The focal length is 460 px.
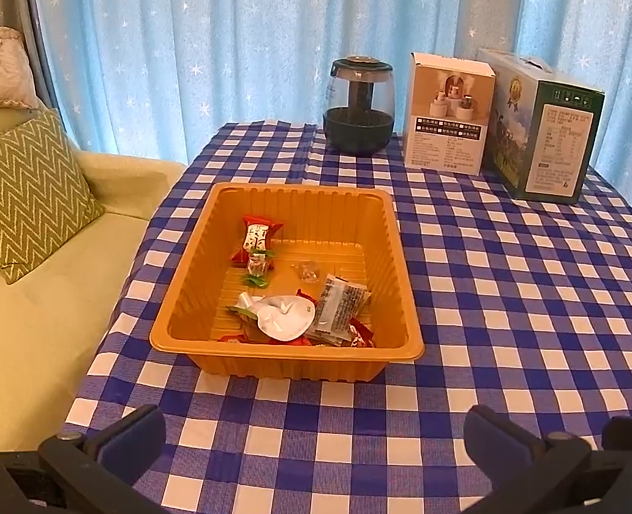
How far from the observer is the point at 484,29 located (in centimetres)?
78.8

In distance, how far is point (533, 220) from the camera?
638 millimetres

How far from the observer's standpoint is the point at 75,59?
120.0cm

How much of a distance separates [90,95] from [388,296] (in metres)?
1.302

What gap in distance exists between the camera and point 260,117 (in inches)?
46.01

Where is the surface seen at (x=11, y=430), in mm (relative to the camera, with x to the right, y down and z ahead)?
(-580, 315, 680)

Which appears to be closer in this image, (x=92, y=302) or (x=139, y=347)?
(x=139, y=347)

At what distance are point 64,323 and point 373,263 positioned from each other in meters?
0.753

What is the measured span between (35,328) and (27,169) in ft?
1.474

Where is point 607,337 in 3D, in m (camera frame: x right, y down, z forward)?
(0.336, 0.085, 0.443)

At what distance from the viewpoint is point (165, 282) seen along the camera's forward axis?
491mm

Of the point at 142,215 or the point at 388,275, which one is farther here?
the point at 142,215

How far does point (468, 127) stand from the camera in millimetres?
713

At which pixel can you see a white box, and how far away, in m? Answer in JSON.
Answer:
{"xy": [449, 112], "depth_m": 0.706}

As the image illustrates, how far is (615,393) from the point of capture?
0.378 m

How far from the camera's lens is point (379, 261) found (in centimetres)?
48.0

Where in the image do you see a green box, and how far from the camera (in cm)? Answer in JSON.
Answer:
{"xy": [541, 123], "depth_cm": 61.5}

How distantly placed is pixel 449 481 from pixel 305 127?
0.749 metres

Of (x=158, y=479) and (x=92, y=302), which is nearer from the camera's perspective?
(x=158, y=479)

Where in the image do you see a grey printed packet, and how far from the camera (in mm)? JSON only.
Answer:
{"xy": [338, 305], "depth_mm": 441}

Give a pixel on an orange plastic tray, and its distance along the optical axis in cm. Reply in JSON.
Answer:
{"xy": [181, 332], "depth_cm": 37.4}

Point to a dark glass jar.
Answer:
(359, 106)

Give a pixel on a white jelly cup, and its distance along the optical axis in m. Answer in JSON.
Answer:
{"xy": [283, 315], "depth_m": 0.401}
